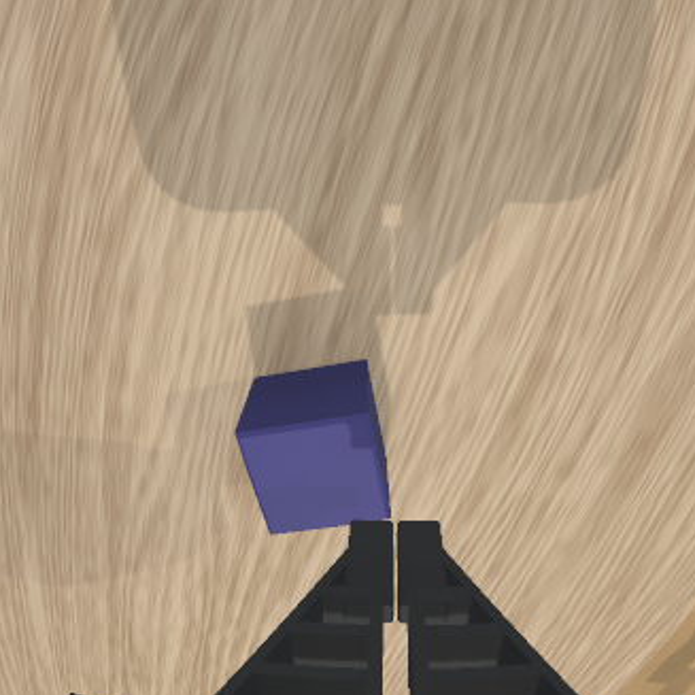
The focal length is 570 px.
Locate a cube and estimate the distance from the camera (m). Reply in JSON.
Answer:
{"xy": [315, 449], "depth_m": 0.157}

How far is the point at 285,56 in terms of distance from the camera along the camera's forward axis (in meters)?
0.152

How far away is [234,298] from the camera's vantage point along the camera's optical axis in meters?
0.181

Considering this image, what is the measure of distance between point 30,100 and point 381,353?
0.476ft

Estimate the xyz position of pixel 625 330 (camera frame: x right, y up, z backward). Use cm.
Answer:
(9.7, 0.5, -18.3)

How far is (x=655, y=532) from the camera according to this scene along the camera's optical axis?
8.67 inches

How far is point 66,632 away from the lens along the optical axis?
0.830 ft

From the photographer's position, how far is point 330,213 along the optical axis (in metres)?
0.170

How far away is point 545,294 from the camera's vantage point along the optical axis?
0.586ft

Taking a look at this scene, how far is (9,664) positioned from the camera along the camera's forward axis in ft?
0.894

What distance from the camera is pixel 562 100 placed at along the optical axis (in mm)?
154

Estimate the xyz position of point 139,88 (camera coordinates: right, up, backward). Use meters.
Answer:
(-0.065, 0.078, -0.155)
